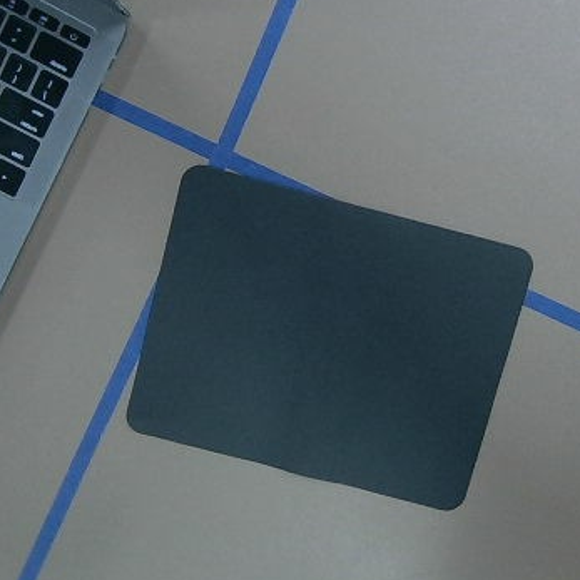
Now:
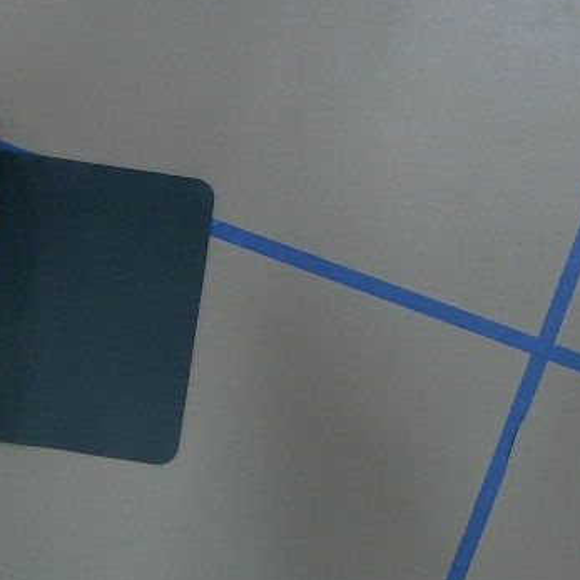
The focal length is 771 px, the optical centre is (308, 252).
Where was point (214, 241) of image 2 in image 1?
[524, 307]
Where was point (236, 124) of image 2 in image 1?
[557, 196]
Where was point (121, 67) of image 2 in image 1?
[449, 129]
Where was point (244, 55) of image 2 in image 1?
[575, 128]
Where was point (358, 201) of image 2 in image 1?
out of view
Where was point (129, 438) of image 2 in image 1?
[418, 483]
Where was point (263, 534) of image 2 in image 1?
[533, 579]
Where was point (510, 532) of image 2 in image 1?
out of view
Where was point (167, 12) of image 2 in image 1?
[503, 77]
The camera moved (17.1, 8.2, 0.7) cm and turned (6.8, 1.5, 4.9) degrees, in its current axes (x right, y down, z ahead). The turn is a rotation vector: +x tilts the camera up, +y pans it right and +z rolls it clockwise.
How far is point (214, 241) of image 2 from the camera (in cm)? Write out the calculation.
Same point in image 1: (524, 307)
Lens distortion: small
With the camera's turn undone = (524, 307) rotated by (-6.8, -1.5, -4.9) degrees = (513, 381)
Shift in x = 513 - 214 = 299 px
Pixels from centre = 513 - 308 = 205 px
Depth = (focal length * move right - pixels from centre * move ahead) / shift = (771 * 17.1 - 205 * 0.7) / 299 = (13184.1 - 143.5) / 299 = 13040.6 / 299 = 43.6 cm
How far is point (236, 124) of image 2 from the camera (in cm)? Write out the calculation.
Same point in image 1: (557, 196)
Lens distortion: small
With the camera's turn undone = (557, 196) rotated by (-6.8, -1.5, -4.9) degrees = (532, 268)
Shift in x = 532 - 236 = 296 px
Pixels from centre = 532 - 308 = 224 px
Depth = (focal length * move right - pixels from centre * move ahead) / shift = (771 * 17.1 - 224 * 0.7) / 296 = (13184.1 - 156.8) / 296 = 13027.3 / 296 = 44.0 cm
